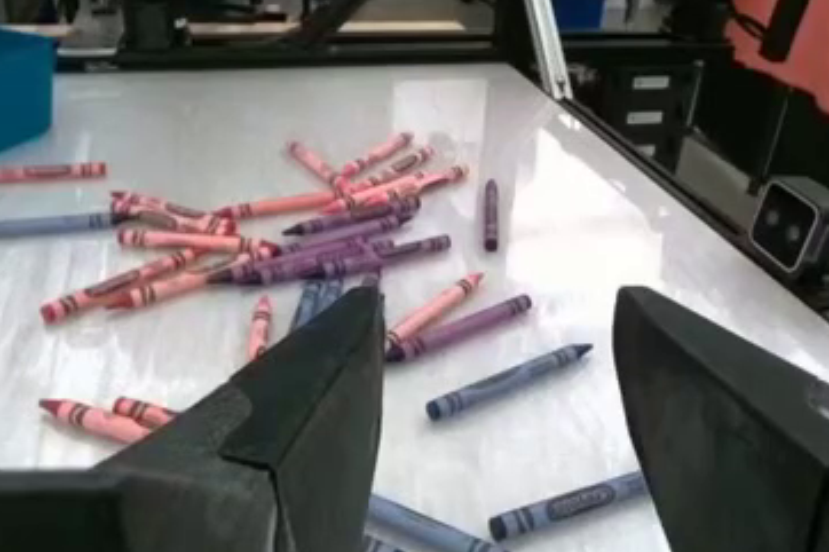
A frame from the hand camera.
Would moving the pink crayon at [81, 415] a bit to the right, as the camera sees it, bring it sideways closer to the purple crayon at [482, 321]?
A) yes
B) no
A
Imagine wiping the image blank with a sideways stroke beginning at the left border. Does the blue-grey crayon at [548, 363] vanish ahead of the centre point?
A) no
B) yes
A
If the image were rotated by four quarter turns, would the blue-grey crayon at [548, 363] sit on the left or right?
A) left
B) right
B
Listing the pink crayon at [81, 415] and the blue crayon at [573, 505] by position from left to right, someone accidentally reversed the order. Which ended up first, the pink crayon at [81, 415] or the blue crayon at [573, 505]?
A) the pink crayon
B) the blue crayon
B
